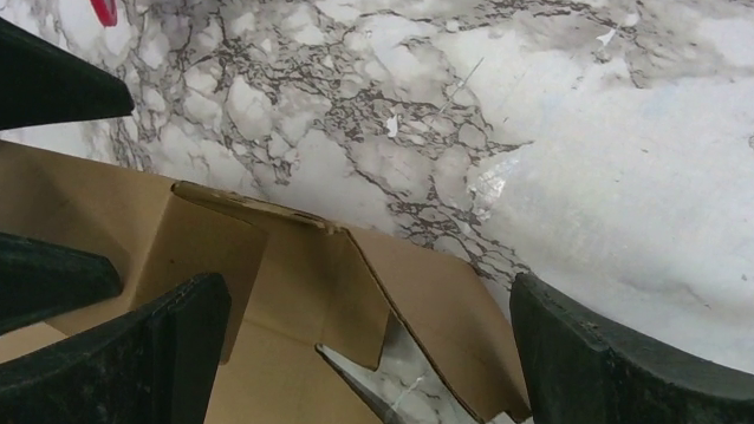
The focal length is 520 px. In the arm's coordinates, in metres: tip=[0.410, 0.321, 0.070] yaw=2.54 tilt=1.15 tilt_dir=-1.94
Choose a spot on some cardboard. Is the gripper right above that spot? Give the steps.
Cardboard: at (324, 278)
Going straight down, the gripper lands at: (435, 295)
Offset right in the image ≈ -0.049 m
Offset up in the image ≈ 0.010 m
Image right, in the arm's axes = (cos(yaw), sin(yaw)) = (cos(2.54), sin(2.54)) = (-0.824, 0.566)
Image up, in the arm's axes = (-sin(yaw), cos(yaw)) = (-0.566, -0.824)
Move = offset right · image right + offset up · image up = -0.049 · (-0.824, 0.566) + 0.010 · (-0.566, -0.824) = (0.035, -0.036) m
New position = tip + move = (0.410, 0.321) + (0.035, -0.036) = (0.445, 0.285) m
Distance to move = √(0.035² + (-0.036)²) = 0.050 m
Lined up (within 0.02 m)? 0.050 ≥ 0.02, so no
